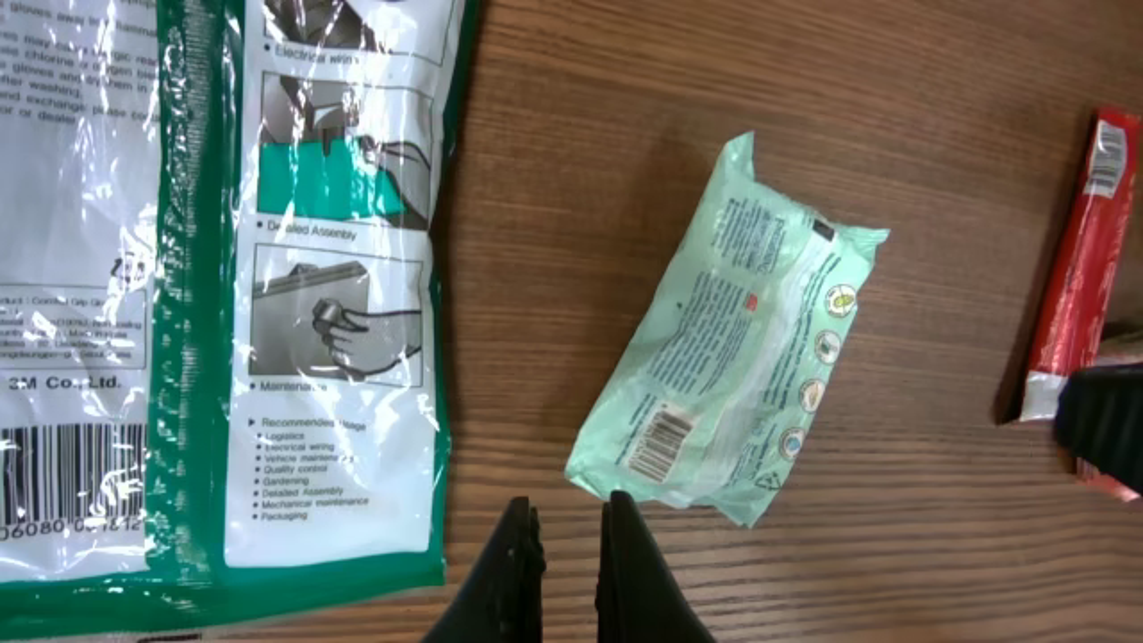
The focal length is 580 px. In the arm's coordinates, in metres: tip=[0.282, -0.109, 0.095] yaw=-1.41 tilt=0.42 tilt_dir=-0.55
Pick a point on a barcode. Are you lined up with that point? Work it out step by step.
Barcode: at (68, 463)
Spot straight below the gripper: (479, 377)
Error right in the picture ≈ -0.114 m
Error up in the picture ≈ -0.014 m
Picture right, in the arm's axes = (cos(yaw), sin(yaw)) = (cos(-1.41), sin(-1.41)) = (0.160, -0.987)
Picture up, in the arm's axes = (-sin(yaw), cos(yaw)) = (0.987, 0.160)
Move = error right × picture right + error up × picture up = -0.114 × (0.160, -0.987) + (-0.014) × (0.987, 0.160) = (-0.032, 0.110) m
Goal = tip + move = (0.282, -0.109) + (-0.032, 0.110) = (0.250, 0.001) m
Distance to move = √((-0.032)² + 0.110²) = 0.115 m
Lined up (within 0.02 m)? 0.115 ≥ 0.02, so no
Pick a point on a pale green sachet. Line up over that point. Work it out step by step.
Pale green sachet: at (697, 427)
Spot straight below the gripper: (479, 377)
Error right in the picture ≈ 0.070 m
Error up in the picture ≈ -0.016 m
Picture right, in the arm's axes = (cos(yaw), sin(yaw)) = (cos(-1.41), sin(-1.41)) = (0.160, -0.987)
Picture up, in the arm's axes = (-sin(yaw), cos(yaw)) = (0.987, 0.160)
Move = error right × picture right + error up × picture up = 0.070 × (0.160, -0.987) + (-0.016) × (0.987, 0.160) = (-0.005, -0.072) m
Goal = tip + move = (0.282, -0.109) + (-0.005, -0.072) = (0.277, -0.181) m
Distance to move = √((-0.005)² + (-0.072)²) = 0.072 m
Lined up before moving (within 0.02 m)? 0.072 ≥ 0.02, so no
